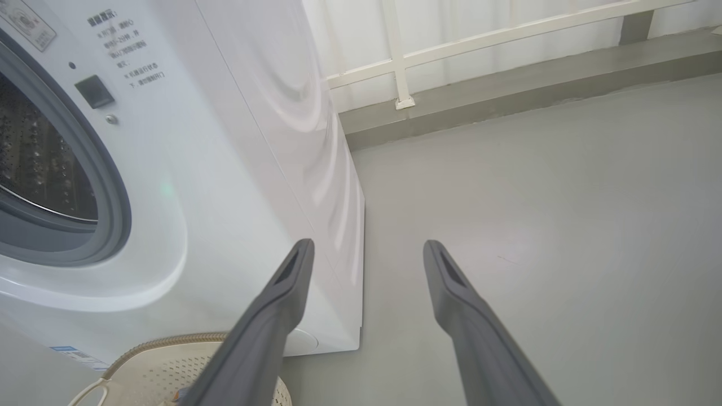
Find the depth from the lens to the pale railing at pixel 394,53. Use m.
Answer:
That's 0.991m.
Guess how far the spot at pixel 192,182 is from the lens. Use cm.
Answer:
Depth: 24.3cm.
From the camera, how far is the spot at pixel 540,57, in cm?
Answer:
Looks like 106.7cm.
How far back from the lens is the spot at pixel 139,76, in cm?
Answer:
Approximately 18.8cm.
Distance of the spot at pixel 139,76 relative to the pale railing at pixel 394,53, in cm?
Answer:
Straight line: 99.4cm.
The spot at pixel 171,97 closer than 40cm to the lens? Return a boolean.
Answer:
True
